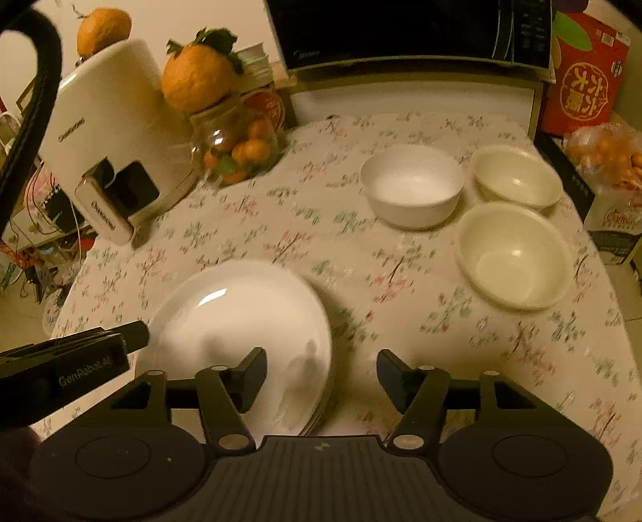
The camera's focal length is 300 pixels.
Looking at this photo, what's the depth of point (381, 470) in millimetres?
47 millimetres

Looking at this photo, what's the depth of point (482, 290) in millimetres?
205 millimetres

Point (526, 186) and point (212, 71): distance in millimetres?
388 millimetres

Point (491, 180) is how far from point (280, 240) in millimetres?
250 millimetres

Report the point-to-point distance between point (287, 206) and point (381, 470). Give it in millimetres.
315 millimetres

